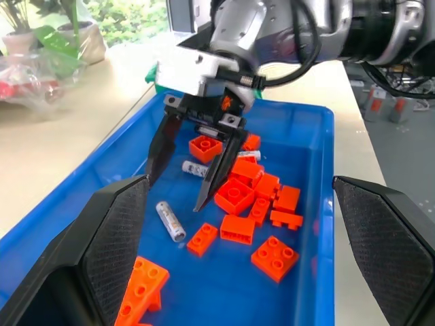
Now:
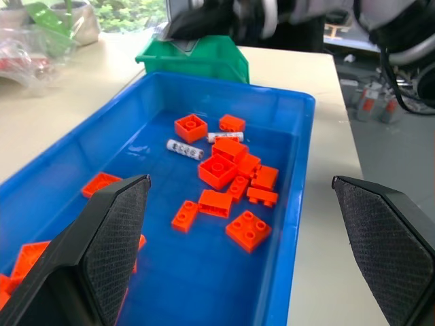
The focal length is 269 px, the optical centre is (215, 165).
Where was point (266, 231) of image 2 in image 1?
[294, 259]
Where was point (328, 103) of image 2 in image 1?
[343, 112]
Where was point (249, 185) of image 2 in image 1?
[271, 207]
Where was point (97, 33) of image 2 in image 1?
[104, 51]
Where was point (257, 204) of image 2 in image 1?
[281, 228]
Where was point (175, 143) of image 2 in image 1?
[190, 165]
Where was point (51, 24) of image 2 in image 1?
[59, 46]
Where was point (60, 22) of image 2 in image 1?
[67, 43]
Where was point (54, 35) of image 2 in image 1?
[62, 57]
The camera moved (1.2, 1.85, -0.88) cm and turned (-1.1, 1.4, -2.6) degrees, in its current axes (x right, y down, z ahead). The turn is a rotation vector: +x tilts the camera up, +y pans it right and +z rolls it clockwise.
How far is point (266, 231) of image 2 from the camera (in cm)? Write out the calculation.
In image 1: (294, 259)
Lens distortion: small
With the camera's turn undone = (294, 259) rotated by (1.1, -1.4, 2.6) degrees = (282, 256)
Shift in y = 256 - 231 = 25 px
Pixels from centre = 256 - 165 = 91 px
Depth = (focal length * move down - pixels from centre * move ahead) / shift = (269 * 1.85 - 91 * (-0.88)) / 25 = (497.65 - (-80.08)) / 25 = 577.73 / 25 = 23.1 cm
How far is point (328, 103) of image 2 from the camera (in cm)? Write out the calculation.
In image 1: (343, 112)
Lens distortion: small
With the camera's turn undone = (343, 112) rotated by (1.1, -1.4, 2.6) degrees = (338, 113)
Shift in x = 338 - 328 = 10 px
Pixels from centre = 338 - 215 = 123 px
Depth = (focal length * move right - pixels from centre * move ahead) / shift = (269 * 1.2 - 123 * (-0.88)) / 10 = (322.8 - (-108.24)) / 10 = 431.04 / 10 = 43.1 cm
